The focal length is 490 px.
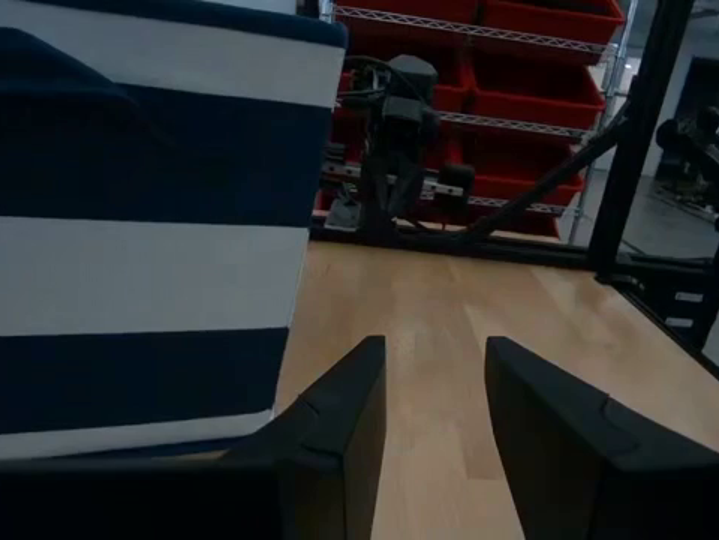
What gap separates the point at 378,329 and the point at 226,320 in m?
0.25

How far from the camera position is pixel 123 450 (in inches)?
12.35

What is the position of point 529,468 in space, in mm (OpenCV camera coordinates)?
(29, 34, 80)

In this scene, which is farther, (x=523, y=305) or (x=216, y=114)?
(x=523, y=305)

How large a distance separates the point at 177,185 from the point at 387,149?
1.156ft

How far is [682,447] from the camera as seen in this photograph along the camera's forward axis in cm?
5.8

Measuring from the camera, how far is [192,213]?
25.4 cm

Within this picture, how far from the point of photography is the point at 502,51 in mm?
1797

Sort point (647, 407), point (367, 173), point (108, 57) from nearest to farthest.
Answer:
point (108, 57), point (647, 407), point (367, 173)

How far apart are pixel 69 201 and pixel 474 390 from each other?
1.090ft

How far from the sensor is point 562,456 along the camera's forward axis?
6.8cm

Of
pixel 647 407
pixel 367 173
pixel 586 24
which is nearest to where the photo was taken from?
pixel 647 407

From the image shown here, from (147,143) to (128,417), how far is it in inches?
6.69

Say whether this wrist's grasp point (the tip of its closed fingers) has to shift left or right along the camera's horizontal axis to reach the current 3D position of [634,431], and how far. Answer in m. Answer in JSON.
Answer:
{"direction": "right", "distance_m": 0.019}

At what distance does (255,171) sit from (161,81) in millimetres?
57

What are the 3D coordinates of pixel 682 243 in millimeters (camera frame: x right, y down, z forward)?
(2384, -194, 3399)

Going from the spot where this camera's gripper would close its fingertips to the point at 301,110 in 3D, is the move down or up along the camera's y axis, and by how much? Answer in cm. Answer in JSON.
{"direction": "up", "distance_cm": 9.8}

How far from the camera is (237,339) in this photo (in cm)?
29.5

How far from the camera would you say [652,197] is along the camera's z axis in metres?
4.69

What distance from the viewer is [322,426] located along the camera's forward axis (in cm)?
6.6

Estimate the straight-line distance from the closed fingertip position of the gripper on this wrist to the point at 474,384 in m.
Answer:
0.34

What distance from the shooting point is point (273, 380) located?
317 millimetres

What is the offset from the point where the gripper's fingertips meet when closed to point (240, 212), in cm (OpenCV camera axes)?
(-8.0, -5.0, 15.1)

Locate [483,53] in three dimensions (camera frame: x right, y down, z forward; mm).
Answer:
(491, -857, 1894)

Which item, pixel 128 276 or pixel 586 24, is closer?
pixel 128 276

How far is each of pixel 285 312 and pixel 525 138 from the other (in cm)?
197.8
